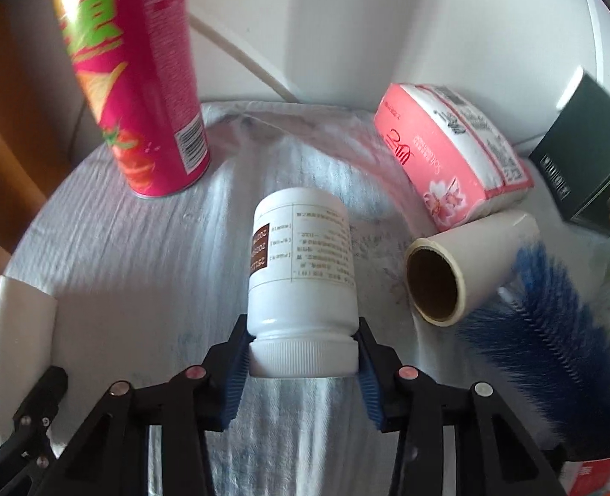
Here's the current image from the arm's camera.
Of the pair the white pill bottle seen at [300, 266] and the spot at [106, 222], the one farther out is the spot at [106, 222].
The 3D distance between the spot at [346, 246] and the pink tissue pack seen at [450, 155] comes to 9.8 cm.
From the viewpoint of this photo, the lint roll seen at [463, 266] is 10.6 cm away.
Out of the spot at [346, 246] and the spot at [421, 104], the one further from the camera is the spot at [421, 104].
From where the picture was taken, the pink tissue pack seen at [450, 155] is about 14.0 cm away.
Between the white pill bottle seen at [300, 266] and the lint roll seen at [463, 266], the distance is 7.5 cm.
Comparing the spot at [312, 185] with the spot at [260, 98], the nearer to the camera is the spot at [312, 185].
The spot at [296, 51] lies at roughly 19.6 cm from the camera.
